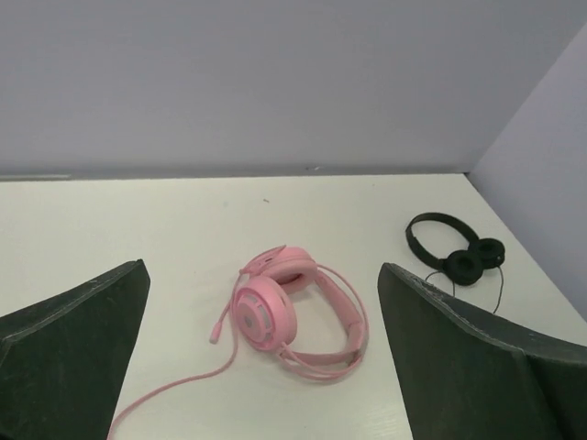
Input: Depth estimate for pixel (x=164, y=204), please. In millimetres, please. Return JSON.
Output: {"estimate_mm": 719}
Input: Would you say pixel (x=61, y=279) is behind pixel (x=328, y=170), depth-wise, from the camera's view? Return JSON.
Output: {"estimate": false}
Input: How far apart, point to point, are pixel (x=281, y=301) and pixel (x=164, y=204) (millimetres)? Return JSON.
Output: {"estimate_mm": 321}
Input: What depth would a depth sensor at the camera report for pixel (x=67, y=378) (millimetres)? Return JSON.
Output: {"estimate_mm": 91}
